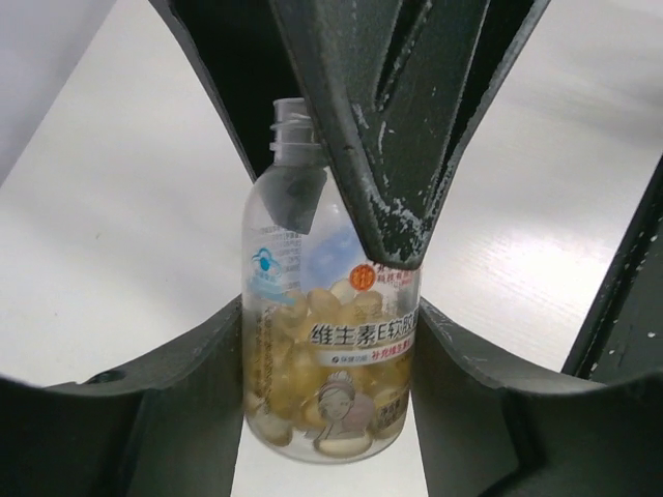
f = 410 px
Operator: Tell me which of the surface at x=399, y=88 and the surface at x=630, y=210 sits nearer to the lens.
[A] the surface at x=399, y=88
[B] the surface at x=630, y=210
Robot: A
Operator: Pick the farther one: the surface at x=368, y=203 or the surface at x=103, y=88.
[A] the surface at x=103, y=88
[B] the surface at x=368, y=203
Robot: A
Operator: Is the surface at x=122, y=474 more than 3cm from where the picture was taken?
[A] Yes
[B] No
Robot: A
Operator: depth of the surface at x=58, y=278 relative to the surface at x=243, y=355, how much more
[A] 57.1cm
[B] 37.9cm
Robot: B
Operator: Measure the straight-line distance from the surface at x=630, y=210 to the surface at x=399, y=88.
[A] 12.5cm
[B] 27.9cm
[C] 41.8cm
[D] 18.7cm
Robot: C
